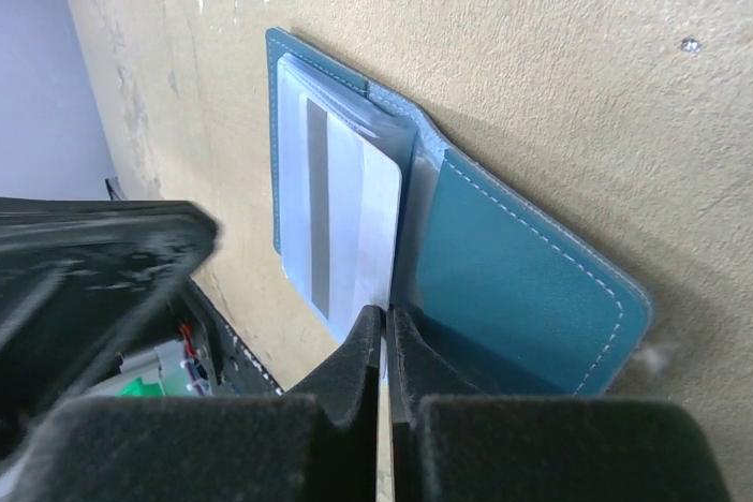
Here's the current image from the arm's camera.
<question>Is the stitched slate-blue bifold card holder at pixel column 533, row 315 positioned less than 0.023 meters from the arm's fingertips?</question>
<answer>No</answer>
